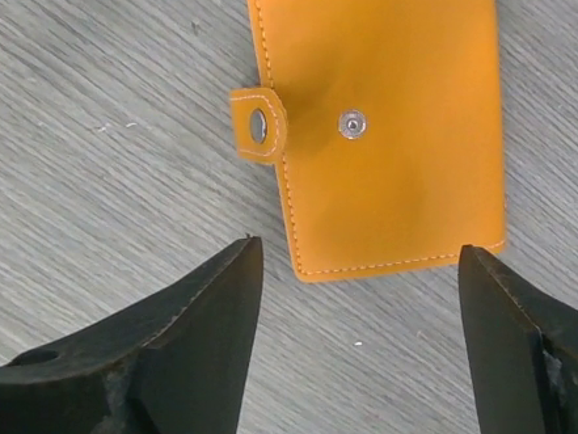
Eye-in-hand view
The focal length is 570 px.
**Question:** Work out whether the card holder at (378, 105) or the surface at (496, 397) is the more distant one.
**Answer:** The card holder at (378, 105).

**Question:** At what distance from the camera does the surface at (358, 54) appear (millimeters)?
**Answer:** 169 millimeters.

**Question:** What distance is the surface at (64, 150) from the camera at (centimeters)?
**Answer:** 20.9 centimeters.

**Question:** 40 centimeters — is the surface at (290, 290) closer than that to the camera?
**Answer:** Yes.

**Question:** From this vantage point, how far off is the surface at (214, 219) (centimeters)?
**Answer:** 21.2 centimeters.

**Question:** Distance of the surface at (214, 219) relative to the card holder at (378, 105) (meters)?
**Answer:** 0.075 meters.

